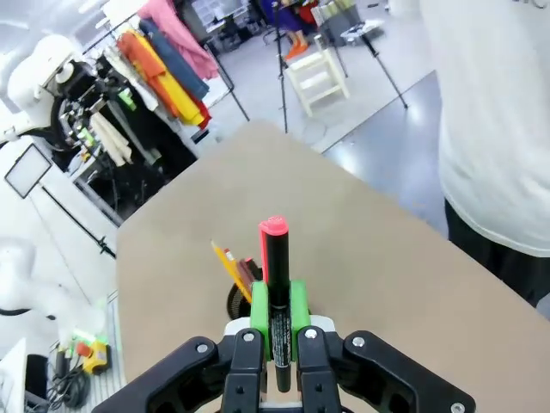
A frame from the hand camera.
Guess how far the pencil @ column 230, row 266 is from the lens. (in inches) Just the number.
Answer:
16.4
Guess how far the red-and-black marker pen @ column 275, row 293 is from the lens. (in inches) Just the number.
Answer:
5.3
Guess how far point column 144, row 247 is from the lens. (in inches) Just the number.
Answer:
31.2
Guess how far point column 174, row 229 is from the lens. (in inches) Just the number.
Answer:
30.6
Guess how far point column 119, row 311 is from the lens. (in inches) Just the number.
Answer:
26.2
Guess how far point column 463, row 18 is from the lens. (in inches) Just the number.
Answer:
10.8
